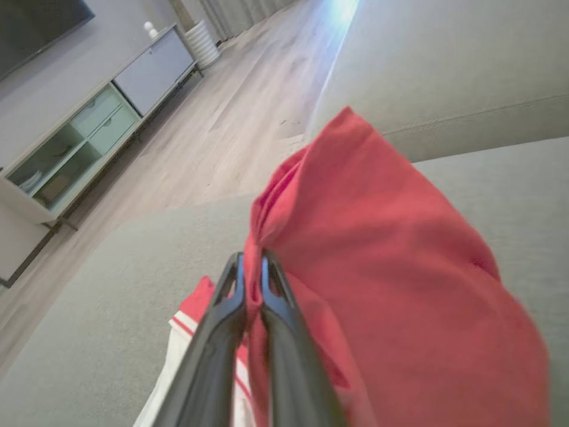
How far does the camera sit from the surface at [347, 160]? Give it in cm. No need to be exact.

14 centimetres

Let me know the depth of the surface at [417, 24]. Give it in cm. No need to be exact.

55 centimetres

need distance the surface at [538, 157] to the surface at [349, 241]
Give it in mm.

232 millimetres

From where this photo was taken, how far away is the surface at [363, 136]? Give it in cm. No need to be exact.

15 centimetres

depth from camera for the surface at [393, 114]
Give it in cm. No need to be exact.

44 centimetres

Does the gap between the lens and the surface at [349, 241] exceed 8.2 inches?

No

